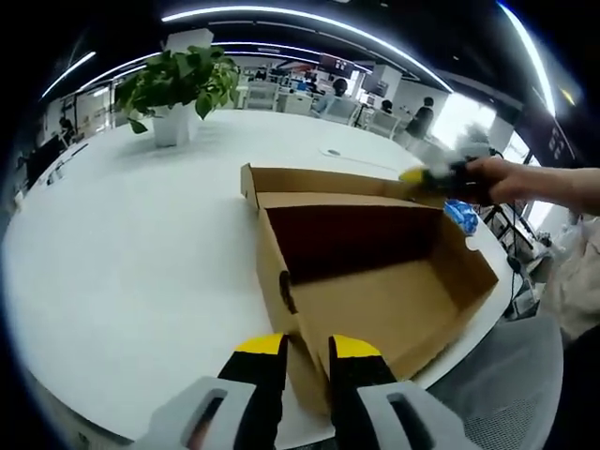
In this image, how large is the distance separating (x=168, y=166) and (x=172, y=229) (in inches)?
8.63

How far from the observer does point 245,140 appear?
0.492 meters

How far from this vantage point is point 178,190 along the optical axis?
28.3cm

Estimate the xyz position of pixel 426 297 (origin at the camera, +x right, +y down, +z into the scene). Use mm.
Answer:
(159, 72, 227)

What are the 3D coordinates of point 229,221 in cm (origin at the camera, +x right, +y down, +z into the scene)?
(-11.2, -3.2, 26.1)

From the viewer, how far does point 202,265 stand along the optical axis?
20.4 cm

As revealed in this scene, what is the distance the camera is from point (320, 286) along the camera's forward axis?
20.6 cm

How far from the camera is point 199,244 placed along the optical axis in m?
0.223

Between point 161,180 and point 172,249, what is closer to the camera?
point 172,249

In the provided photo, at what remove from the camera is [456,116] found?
2.889 meters

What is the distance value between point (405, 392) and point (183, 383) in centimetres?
17.4

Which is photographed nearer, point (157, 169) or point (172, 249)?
point (172, 249)

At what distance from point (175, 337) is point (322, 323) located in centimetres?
14.5

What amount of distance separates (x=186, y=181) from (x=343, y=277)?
1.053ft

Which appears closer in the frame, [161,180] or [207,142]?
[161,180]

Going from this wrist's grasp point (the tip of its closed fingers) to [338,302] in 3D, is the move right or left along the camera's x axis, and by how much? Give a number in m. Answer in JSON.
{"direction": "right", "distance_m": 0.034}

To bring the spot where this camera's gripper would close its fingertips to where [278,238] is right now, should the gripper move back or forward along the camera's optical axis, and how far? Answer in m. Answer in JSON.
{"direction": "forward", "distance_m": 0.053}

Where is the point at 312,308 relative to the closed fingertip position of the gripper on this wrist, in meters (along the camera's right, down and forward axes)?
(0.006, 0.013, 0.063)

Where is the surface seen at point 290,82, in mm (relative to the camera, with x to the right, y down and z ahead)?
(-532, -4653, 4227)

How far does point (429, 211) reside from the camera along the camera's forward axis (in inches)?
10.07

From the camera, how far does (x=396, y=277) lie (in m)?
0.239

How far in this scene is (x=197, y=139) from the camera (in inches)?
17.81

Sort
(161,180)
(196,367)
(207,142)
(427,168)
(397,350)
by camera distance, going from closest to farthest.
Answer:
(196,367), (397,350), (427,168), (161,180), (207,142)

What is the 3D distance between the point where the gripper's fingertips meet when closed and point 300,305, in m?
0.065

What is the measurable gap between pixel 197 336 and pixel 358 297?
0.171 metres

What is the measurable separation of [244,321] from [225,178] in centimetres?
26.9

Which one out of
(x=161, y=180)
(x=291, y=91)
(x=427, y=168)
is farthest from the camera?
(x=291, y=91)
